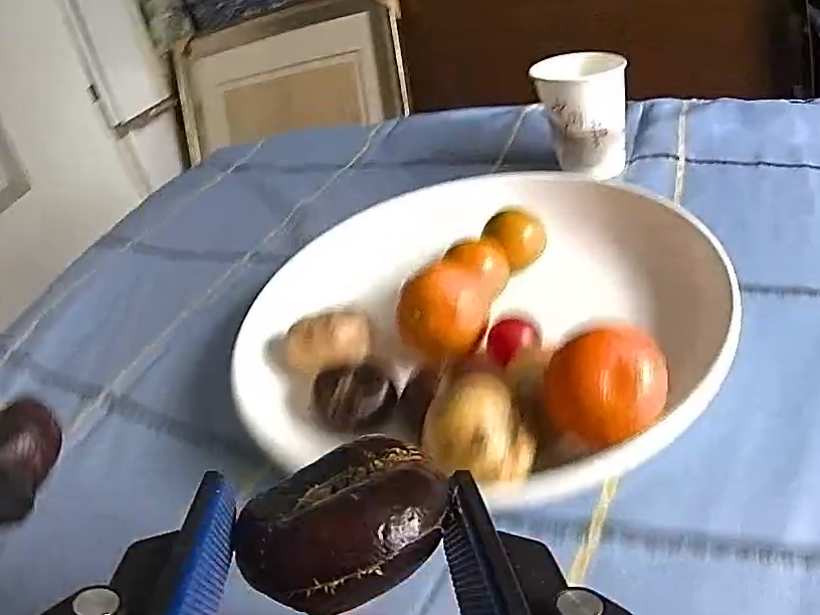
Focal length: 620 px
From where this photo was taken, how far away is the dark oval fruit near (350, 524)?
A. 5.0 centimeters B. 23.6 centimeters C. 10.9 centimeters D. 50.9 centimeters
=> C
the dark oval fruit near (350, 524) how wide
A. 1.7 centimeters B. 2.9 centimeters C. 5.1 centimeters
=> B
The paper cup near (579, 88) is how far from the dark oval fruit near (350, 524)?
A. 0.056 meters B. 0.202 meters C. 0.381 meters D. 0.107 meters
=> C
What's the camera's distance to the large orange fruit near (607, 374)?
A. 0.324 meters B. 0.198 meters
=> B
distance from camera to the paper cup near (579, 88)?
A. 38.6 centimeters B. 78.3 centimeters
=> A
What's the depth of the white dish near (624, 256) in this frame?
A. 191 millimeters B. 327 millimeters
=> B
